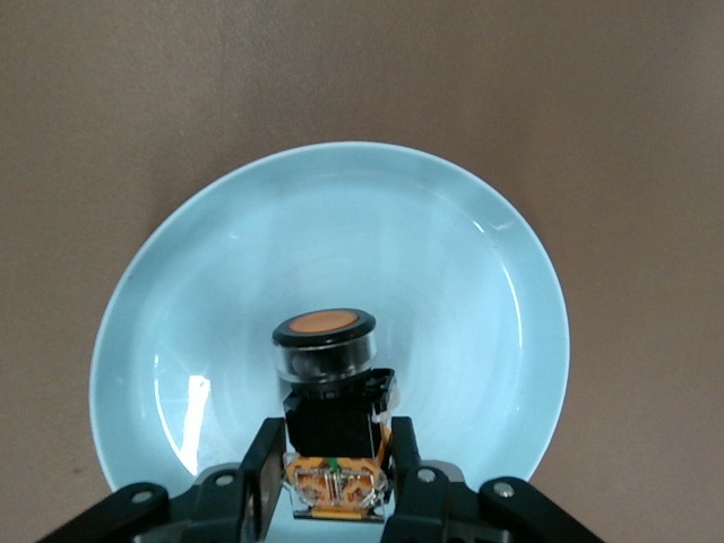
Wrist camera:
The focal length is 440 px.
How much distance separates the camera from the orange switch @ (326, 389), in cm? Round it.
About 14cm from the camera.
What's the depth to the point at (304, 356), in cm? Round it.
Close to 14cm.
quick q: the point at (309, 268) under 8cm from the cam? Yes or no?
No
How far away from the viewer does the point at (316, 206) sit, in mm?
Depth: 163mm.
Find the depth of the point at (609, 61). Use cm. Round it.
Close to 19cm.
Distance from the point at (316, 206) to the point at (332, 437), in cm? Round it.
8cm or so.
